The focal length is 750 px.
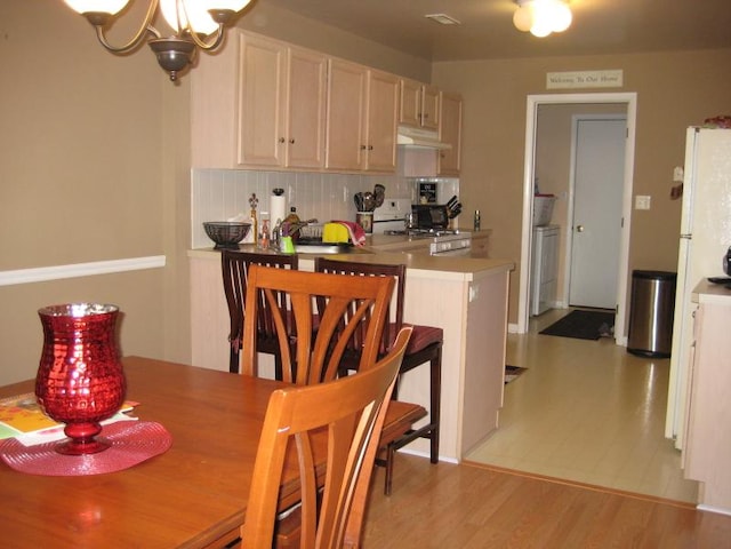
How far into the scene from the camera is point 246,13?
4441 mm

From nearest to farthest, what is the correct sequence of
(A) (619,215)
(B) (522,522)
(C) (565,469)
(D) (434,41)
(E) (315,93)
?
(B) (522,522) → (C) (565,469) → (E) (315,93) → (D) (434,41) → (A) (619,215)

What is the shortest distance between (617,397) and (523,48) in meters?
2.88

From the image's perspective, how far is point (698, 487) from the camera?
10.4 ft

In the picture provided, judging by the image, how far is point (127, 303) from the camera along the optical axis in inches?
149

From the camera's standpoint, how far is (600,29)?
5.18 m

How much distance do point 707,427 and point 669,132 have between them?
3.65 metres

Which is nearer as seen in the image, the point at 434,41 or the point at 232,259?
the point at 232,259

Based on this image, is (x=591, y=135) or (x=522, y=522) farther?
(x=591, y=135)

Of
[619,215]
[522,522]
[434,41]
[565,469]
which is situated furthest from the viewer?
[619,215]

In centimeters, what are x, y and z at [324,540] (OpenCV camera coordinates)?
(-7, 43, 123)

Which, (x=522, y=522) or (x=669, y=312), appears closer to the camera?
(x=522, y=522)

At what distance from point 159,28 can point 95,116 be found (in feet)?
2.22

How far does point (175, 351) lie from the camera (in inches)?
159

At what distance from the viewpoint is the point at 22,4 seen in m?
3.11

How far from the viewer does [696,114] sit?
5934mm

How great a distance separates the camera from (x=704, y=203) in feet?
11.4

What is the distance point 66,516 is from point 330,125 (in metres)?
3.79

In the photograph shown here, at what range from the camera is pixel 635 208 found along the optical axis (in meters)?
6.18

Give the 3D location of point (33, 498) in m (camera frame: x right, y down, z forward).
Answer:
(-0.54, 0.37, 1.24)

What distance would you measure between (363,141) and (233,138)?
1356mm

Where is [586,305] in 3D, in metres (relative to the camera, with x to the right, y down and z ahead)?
(2.37, 0.34, 8.09)

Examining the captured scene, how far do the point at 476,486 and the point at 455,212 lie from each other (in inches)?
146
